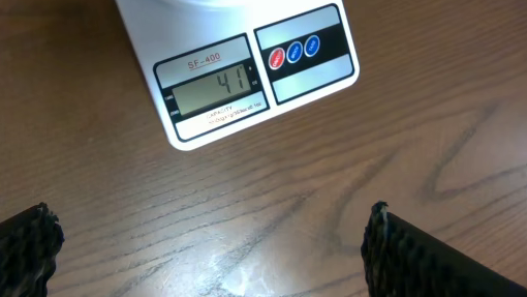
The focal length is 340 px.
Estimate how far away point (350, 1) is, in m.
0.269
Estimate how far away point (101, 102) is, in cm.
22.8
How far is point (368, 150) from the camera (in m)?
0.266
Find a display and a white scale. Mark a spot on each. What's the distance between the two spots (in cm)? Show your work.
Display: at (222, 85), depth ~ 22.7 cm
White scale: at (245, 45), depth ~ 22.8 cm
Difference across the image ~ 3.2 cm
Depth difference = 22.8 - 22.7 = 0.1 cm
Total distance = sqrt(difference across the image**2 + depth difference**2) = sqrt(3.2**2 + 0.1**2) = 3.2 cm
